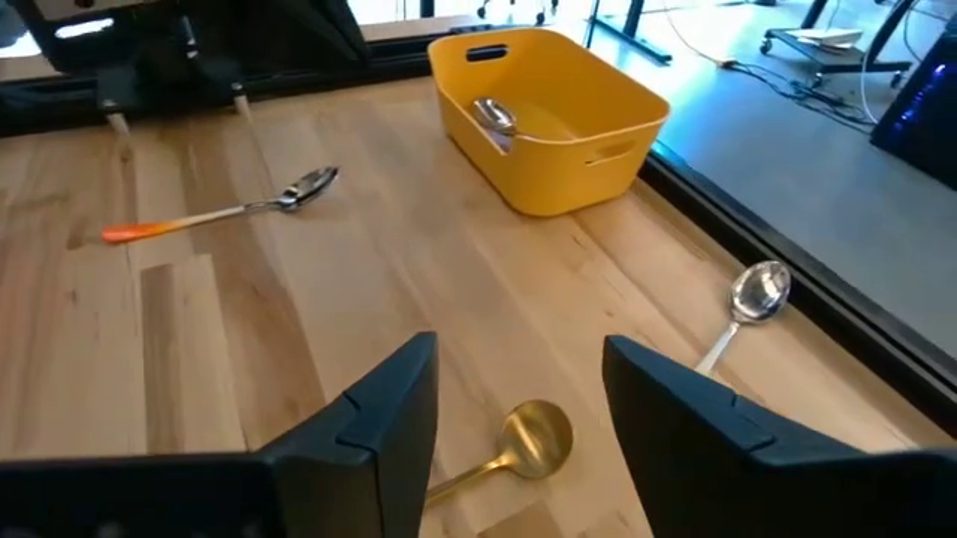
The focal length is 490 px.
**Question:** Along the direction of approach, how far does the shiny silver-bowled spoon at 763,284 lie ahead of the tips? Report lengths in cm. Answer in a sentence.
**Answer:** Ignoring sideways offset, the shiny silver-bowled spoon at 763,284 is ahead of the fingertips along the gripper's pointing direction by 21.9 centimetres.

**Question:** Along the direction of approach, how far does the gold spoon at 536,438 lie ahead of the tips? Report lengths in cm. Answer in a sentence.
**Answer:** Ignoring sideways offset, the gold spoon at 536,438 is ahead of the fingertips along the gripper's pointing direction by 11.1 centimetres.

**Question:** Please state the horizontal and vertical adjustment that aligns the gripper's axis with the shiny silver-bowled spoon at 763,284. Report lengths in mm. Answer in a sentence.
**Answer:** It's 183 millimetres right and 74 millimetres down in the gripper's frame.

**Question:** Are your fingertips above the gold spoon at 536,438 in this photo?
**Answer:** Yes.

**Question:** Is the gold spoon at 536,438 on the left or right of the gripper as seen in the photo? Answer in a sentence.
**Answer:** Compared with the jaws, the gold spoon at 536,438 is off to the right.

